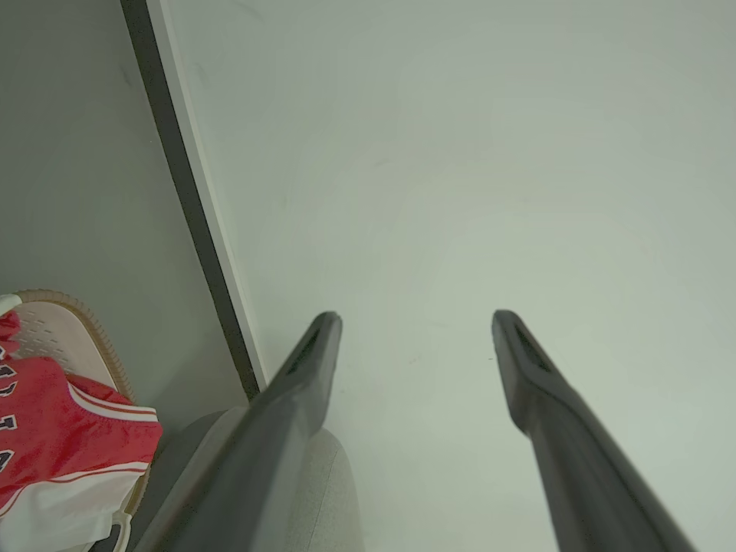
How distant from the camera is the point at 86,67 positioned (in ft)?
1.753

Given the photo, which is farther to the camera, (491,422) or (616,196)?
(491,422)

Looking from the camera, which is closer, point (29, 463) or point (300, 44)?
point (29, 463)

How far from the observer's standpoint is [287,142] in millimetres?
635

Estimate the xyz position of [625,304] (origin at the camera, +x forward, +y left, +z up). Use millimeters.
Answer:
(655, -484, -53)

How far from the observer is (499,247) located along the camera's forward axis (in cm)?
65.2

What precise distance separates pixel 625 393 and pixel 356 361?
602mm

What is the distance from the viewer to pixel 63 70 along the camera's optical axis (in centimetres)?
50.3

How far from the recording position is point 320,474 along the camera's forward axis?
60.4 cm

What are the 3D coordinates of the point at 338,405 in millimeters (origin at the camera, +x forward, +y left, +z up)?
(951, 73, -327)

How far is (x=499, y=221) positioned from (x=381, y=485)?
894 millimetres

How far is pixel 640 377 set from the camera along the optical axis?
0.726 metres

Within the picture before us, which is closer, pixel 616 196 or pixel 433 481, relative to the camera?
pixel 616 196

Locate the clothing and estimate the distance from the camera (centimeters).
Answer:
[9, 429], 33.3 centimeters

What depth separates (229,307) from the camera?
33.08 inches

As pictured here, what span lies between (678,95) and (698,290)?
34.7 cm

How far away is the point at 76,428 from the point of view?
0.395 meters

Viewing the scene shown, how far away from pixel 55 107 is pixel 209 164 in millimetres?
220
